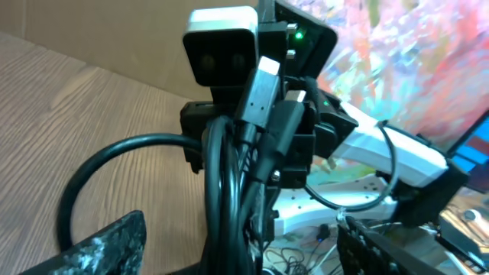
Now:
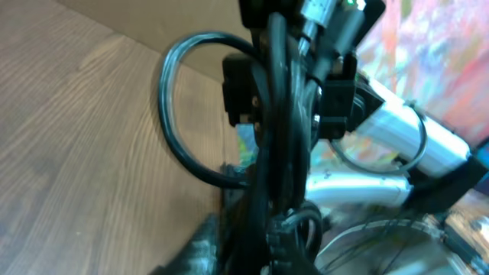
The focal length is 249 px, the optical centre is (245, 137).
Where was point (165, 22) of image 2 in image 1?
[139, 50]
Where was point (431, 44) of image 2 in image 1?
[402, 48]
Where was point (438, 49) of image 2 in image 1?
[410, 52]
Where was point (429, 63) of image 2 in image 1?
[404, 66]
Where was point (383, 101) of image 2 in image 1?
[355, 123]
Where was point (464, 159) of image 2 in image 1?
[444, 167]
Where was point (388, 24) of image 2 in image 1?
[359, 33]
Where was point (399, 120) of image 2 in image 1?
[373, 139]
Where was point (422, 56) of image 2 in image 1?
[395, 59]
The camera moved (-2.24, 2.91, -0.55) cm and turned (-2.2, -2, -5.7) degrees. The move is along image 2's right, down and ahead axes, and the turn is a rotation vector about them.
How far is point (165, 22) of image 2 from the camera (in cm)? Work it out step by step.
In image 1: (139, 50)
Lens distortion: small
Corrected for the turn = (139, 50) rotated by (2.2, 2, 5.7) degrees = (157, 31)
Shift in y = 31 - 22 = 9 px, too small to triangulate
Estimated depth ≈ 73.9 cm
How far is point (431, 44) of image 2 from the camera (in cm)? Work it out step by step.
In image 1: (402, 48)
Lens distortion: small
Corrected for the turn = (402, 48) rotated by (2.2, 2, 5.7) degrees = (426, 52)
Shift in y = 52 - 44 = 8 px, too small to triangulate
Estimated depth ≈ 87.4 cm
